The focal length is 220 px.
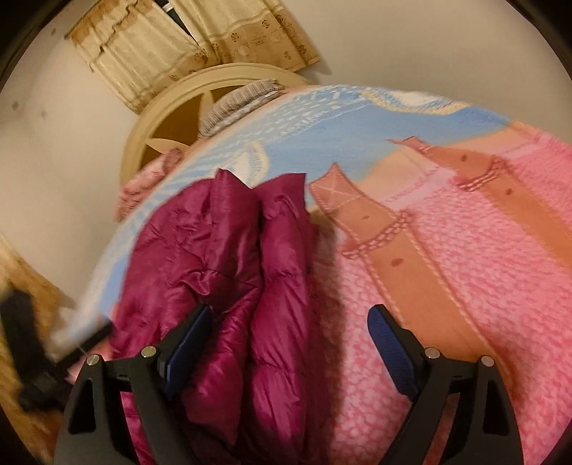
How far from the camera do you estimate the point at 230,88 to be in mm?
1241

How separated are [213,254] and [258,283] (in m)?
0.03

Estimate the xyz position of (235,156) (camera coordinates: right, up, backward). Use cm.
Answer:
(-14.3, 23.6, -53.7)

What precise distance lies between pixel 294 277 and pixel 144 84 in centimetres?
194.0

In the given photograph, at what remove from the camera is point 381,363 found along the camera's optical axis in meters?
0.10

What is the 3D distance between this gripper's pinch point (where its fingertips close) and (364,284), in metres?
0.05

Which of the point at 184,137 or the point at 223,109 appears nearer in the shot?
the point at 223,109

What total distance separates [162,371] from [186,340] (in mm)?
19

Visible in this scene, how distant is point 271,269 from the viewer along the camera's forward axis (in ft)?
0.43

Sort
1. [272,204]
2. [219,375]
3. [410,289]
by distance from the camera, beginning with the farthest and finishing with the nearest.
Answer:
[272,204] > [410,289] > [219,375]

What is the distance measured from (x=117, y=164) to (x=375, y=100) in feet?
6.65

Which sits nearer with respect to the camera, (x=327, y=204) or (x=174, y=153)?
(x=327, y=204)

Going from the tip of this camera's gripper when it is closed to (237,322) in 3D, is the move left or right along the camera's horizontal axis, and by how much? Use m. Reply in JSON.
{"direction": "left", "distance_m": 0.029}

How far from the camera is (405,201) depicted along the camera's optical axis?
16.1 centimetres

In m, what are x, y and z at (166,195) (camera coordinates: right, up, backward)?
(-0.461, 0.188, -0.719)

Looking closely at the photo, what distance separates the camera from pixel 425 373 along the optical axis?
59mm

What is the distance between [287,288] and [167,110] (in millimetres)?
1775

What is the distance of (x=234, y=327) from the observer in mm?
109

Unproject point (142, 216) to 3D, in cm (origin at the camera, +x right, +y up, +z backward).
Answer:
(-60.6, 11.7, -75.3)

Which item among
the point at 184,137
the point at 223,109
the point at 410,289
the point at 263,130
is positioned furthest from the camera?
the point at 184,137

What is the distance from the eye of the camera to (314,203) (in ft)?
0.74

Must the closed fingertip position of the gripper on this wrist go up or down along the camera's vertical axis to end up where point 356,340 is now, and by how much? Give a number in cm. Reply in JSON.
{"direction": "down", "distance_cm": 2.2}

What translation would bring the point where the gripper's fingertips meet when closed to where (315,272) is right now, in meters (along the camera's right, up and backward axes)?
(0.020, 0.015, -0.041)

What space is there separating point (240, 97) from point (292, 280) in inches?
55.40

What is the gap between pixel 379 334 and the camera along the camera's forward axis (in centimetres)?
9.3

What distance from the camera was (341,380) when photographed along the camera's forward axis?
108 millimetres

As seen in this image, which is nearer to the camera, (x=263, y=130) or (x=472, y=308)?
(x=472, y=308)
